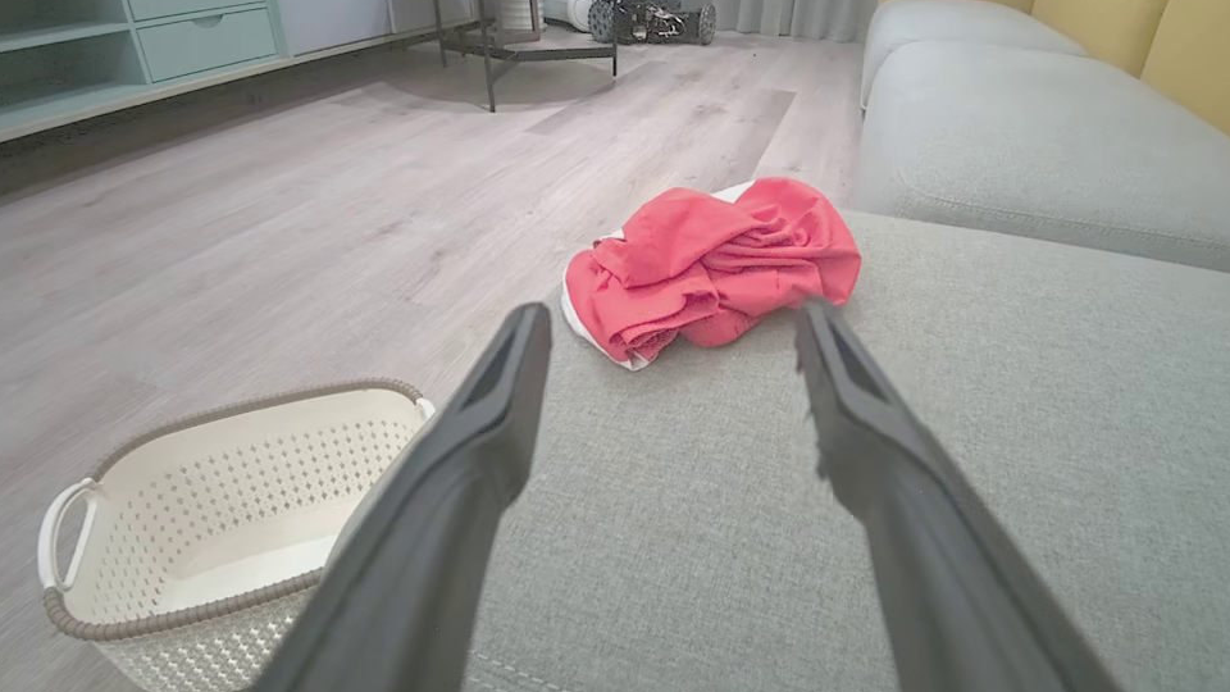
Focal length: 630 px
Prompt: Work out how far the garment at <716, 259> is from the camera's viewpoint. (Unit: millimeters)
Response: 396 mm

Prompt: Need the garment at <716, 259>'s length. (Unit: millimeters)
Response: 191 mm

